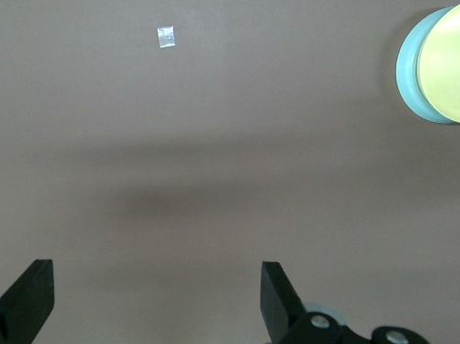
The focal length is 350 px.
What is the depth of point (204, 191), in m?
0.587
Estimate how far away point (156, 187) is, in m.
0.586
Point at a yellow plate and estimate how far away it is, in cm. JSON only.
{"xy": [444, 56], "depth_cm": 48.8}
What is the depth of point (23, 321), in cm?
12.4
